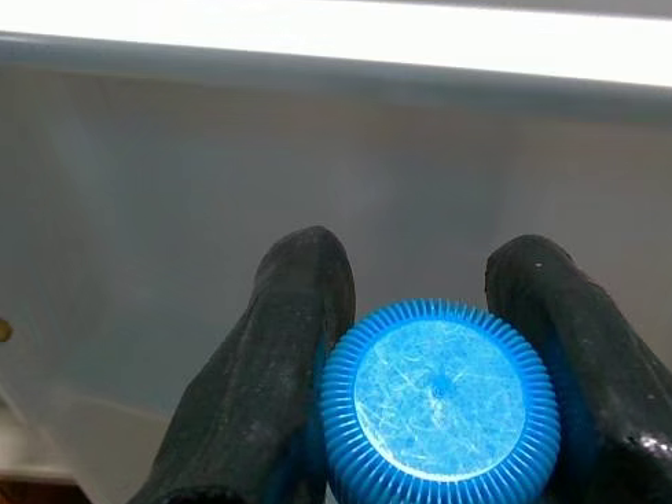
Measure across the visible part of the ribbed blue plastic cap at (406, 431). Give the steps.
Actual span ≈ 2.8 cm
Edges: (325, 431), (558, 431)
Span in pixels = 558 - 325 = 233 px
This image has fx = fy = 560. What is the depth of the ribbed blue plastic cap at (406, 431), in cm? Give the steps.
Depth = focal length × actual span / span in pixels = 560 × 2.8 / 233 = 6.7 cm
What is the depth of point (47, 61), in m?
0.158
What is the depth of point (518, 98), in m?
0.124
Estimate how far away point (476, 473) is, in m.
0.063
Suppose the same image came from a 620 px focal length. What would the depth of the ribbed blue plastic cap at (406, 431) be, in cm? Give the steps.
Depth = focal length × actual span / span in pixels = 620 × 2.8 / 233 = 7.5 cm
